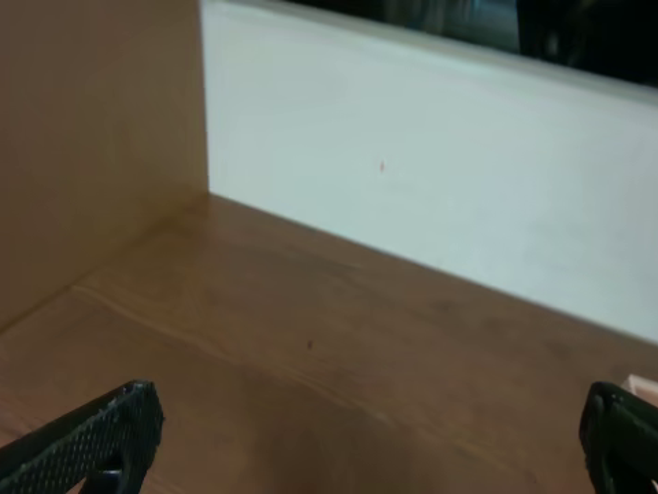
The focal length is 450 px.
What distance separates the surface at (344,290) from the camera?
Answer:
751mm
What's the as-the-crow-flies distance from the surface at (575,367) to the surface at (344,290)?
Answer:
384mm
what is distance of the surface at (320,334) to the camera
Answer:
667mm
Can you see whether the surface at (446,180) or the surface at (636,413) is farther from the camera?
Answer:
the surface at (446,180)
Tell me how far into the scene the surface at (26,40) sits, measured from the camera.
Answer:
529mm
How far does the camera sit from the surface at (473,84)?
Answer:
629mm
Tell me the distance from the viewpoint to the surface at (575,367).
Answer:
661mm
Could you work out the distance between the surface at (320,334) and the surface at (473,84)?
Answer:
429mm
